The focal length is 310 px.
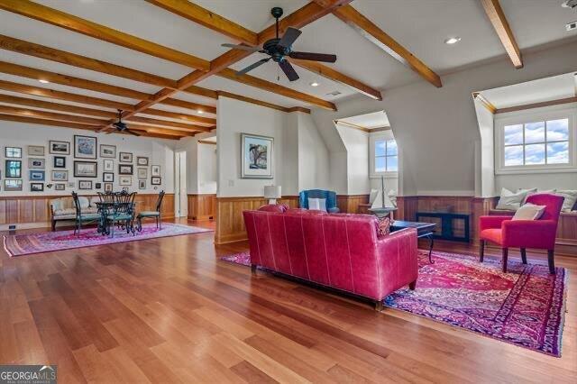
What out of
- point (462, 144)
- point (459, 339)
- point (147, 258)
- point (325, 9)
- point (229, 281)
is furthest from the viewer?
point (462, 144)

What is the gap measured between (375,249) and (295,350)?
1.03 m

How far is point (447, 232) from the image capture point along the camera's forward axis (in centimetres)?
596

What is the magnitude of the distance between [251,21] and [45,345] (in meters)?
3.39

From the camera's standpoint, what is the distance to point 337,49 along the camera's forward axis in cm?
408

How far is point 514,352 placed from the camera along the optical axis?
1945 millimetres

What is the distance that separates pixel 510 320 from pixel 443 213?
370 centimetres

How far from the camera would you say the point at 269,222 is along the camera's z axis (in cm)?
344

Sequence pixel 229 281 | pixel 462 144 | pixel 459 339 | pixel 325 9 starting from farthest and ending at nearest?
pixel 462 144, pixel 229 281, pixel 325 9, pixel 459 339

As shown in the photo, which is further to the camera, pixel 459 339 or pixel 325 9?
pixel 325 9

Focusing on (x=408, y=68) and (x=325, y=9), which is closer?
(x=325, y=9)

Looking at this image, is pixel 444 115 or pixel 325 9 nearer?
pixel 325 9

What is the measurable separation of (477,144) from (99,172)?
9.58 m

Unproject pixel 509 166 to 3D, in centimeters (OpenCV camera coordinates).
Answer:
(418, -48, 589)

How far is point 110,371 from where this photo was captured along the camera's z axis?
1.77m

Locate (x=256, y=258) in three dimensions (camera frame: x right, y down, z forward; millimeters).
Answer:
(-384, 795, 3746)

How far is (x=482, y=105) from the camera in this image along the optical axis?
538 cm

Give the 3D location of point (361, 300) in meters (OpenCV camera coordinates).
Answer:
(0.68, 1.00, 2.87)

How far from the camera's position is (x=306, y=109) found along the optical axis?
277 inches

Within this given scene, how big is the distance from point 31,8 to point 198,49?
1.69 meters

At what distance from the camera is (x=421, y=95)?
537 cm

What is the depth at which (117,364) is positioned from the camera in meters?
1.84

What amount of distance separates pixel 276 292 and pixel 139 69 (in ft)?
13.2
